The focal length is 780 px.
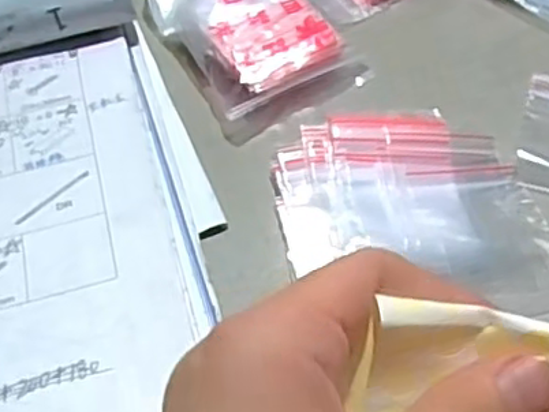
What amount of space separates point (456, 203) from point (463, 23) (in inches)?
4.72

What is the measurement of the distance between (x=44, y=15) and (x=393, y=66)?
0.530 ft

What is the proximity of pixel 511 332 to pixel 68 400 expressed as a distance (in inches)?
5.87

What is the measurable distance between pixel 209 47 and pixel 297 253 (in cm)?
11.3

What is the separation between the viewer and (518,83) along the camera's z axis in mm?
356

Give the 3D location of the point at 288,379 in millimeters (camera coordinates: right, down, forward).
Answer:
(3, 39, 173)

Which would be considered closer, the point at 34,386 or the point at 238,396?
the point at 238,396

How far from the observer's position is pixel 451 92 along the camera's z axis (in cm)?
35.5

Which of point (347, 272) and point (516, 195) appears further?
point (516, 195)

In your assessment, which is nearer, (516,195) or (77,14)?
(516,195)

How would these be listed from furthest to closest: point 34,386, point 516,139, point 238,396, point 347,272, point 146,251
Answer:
1. point 516,139
2. point 146,251
3. point 34,386
4. point 347,272
5. point 238,396

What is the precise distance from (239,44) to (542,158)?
14.3 centimetres

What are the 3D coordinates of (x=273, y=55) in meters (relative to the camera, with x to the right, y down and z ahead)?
(0.000, -0.068, 0.353)

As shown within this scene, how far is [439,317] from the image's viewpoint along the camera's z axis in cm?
20.0

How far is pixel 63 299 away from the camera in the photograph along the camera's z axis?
29.0cm

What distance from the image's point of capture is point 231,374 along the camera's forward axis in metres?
0.174

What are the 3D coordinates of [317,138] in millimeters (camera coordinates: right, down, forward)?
(18, -28, 327)

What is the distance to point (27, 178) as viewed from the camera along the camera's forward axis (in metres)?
0.326

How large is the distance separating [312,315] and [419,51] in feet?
0.737

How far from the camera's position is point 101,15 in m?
0.364

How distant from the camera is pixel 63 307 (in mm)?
288

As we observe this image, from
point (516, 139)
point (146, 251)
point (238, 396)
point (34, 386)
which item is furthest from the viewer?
point (516, 139)

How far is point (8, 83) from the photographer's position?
0.355 m
